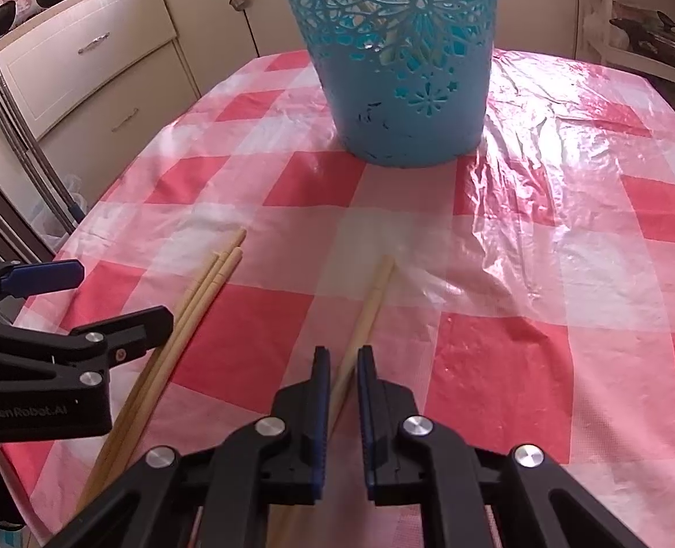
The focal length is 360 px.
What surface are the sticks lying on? A red and white checked tablecloth
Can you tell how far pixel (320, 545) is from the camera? ~0.090 m
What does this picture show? A black robot gripper reaches toward a thin wooden stick on a covered table, with more sticks to the left and a blue patterned container behind.
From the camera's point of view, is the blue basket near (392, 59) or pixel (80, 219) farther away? pixel (80, 219)
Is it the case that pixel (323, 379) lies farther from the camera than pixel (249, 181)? no
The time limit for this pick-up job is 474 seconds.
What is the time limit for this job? 474 seconds
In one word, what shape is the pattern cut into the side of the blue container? Flower
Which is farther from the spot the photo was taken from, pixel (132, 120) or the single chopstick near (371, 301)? pixel (132, 120)
